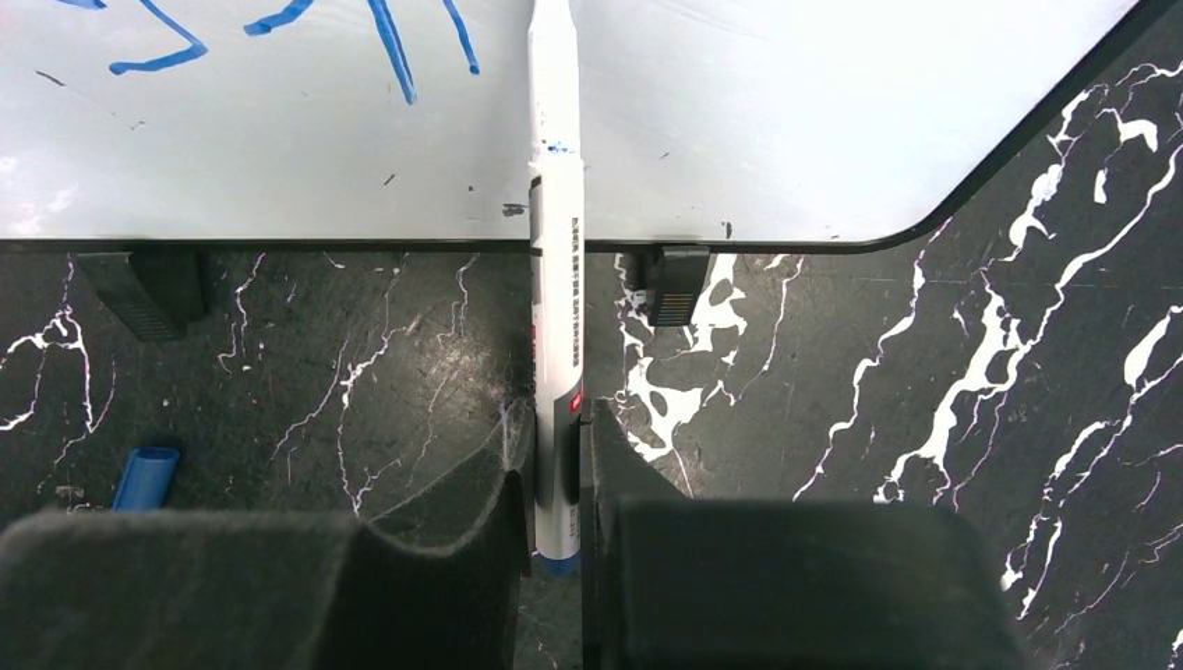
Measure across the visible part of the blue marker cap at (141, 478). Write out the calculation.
Actual span ≈ 1.4 cm
Edge pixels: (123, 472), (167, 488)
Apparent span = √((167 − 123)² + (488 − 472)²) = 47 px
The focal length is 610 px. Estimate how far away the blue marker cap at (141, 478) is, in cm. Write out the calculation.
Distance = focal length × actual span ÷ apparent span = 610 × 1.4 ÷ 47 = 18.2 cm
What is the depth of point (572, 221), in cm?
10.8
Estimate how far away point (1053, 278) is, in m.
0.208
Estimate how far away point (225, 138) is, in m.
0.127
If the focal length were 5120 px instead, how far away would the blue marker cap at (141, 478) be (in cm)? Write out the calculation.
Distance = focal length × actual span ÷ apparent span = 5120 × 1.4 ÷ 47 = 152.5 cm
